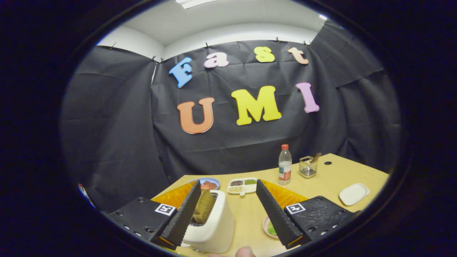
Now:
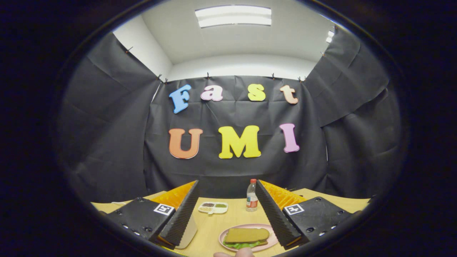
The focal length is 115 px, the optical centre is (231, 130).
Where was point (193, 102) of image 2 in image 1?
[197, 72]
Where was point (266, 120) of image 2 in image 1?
[280, 79]
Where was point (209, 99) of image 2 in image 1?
[214, 66]
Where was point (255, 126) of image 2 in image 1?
[271, 86]
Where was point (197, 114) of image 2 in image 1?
[204, 83]
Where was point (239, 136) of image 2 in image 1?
[255, 98]
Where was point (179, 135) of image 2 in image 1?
[188, 108]
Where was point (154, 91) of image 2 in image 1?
[151, 73]
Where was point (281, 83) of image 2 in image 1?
[288, 45]
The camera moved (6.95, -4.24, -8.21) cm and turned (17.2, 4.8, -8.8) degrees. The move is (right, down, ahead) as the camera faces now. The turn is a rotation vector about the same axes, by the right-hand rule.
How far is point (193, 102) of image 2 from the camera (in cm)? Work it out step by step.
Match in image 1: (197, 72)
Lens distortion: too large to triangulate
Depth by eye ≈ 110.4 cm
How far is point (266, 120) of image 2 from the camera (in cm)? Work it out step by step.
Match in image 1: (280, 79)
Lens distortion: too large to triangulate
Depth by eye ≈ 105.9 cm
